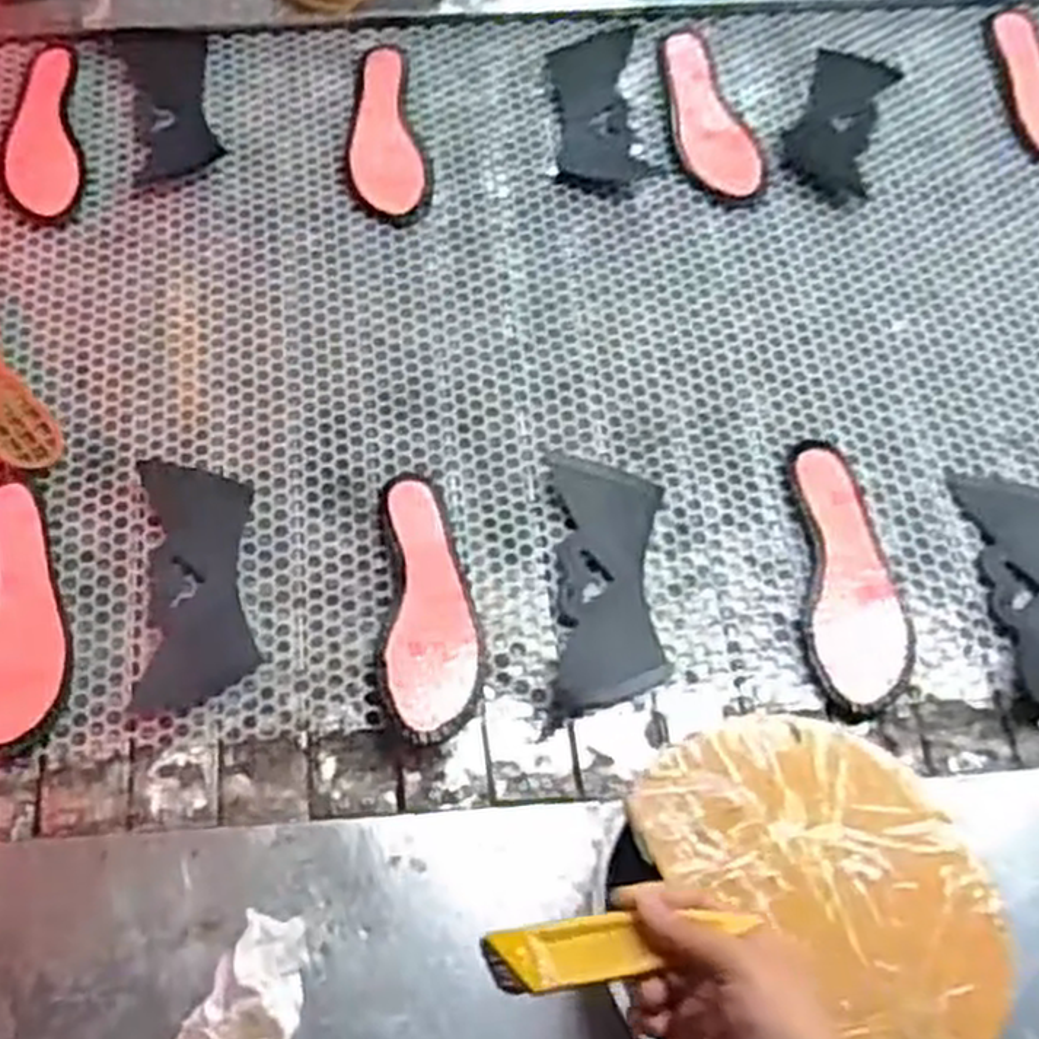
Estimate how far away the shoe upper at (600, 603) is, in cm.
85.0
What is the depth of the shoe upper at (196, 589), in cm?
85.5
